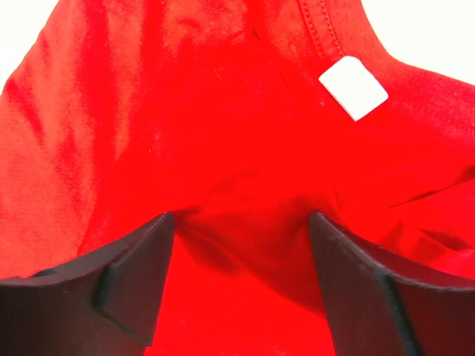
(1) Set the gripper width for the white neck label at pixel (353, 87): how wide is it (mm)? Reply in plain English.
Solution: Best guess: 19mm.
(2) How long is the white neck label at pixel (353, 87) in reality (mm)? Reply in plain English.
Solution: Around 28mm long.
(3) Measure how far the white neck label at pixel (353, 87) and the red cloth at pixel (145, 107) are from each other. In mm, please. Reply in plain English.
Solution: Best guess: 102mm.
